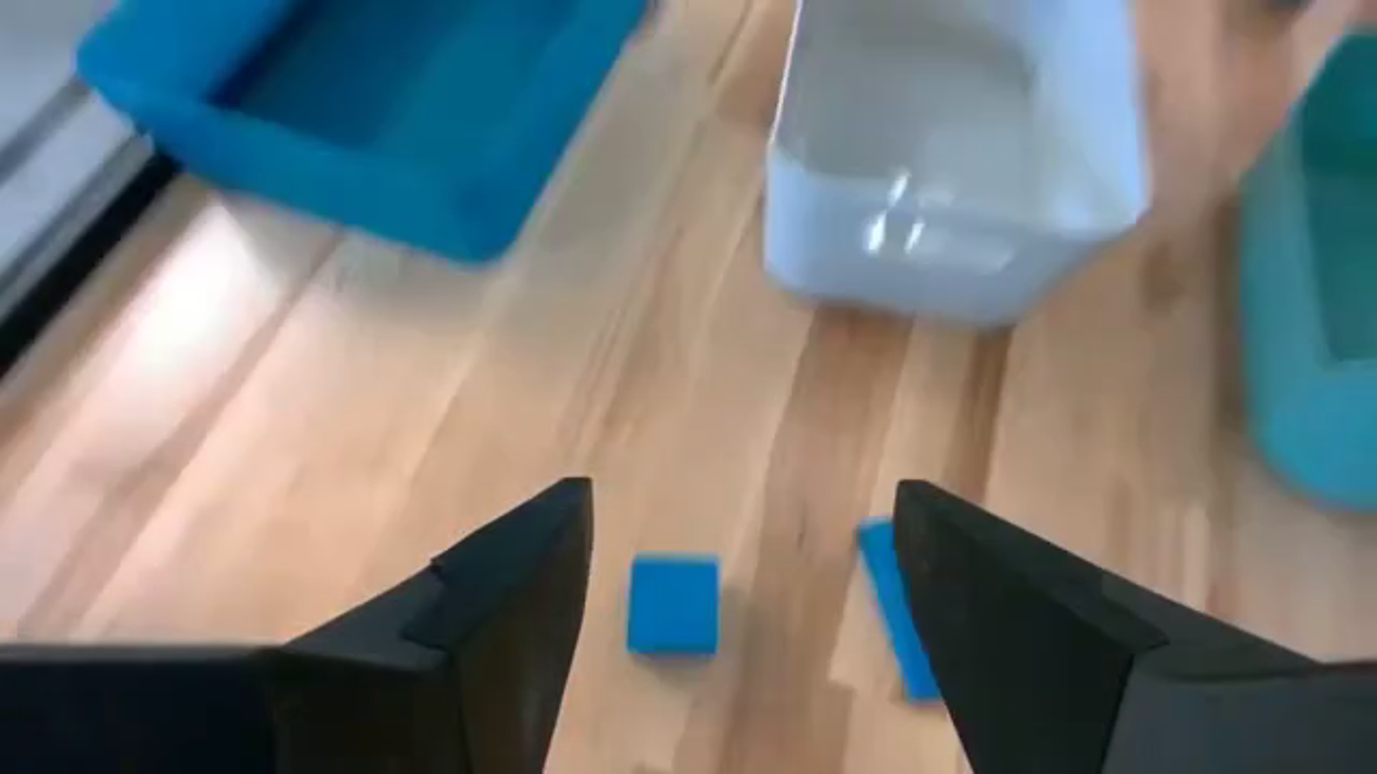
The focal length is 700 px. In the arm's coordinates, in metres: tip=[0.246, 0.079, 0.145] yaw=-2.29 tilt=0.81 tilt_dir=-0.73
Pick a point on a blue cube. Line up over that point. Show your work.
Blue cube: pixel (672, 607)
Spot straight below the gripper: (722, 634)
Offset right in the picture ≈ -0.017 m
Offset up in the picture ≈ 0.009 m
Picture right, in the arm's axes = (cos(yaw), sin(yaw)) = (cos(-2.29), sin(-2.29)) = (-0.659, -0.752)
Picture up, in the arm's axes = (-sin(yaw), cos(yaw)) = (0.752, -0.659)
Move = offset right × picture right + offset up × picture up = -0.017 × (-0.659, -0.752) + 0.009 × (0.752, -0.659) = (0.018, 0.007) m
Target = tip + move = (0.246, 0.079) + (0.018, 0.007) = (0.264, 0.086) m
Length of the move = √(0.018² + 0.007²) = 0.019 m
Already lined up (within 0.02 m)? 0.019 < 0.02, so yes
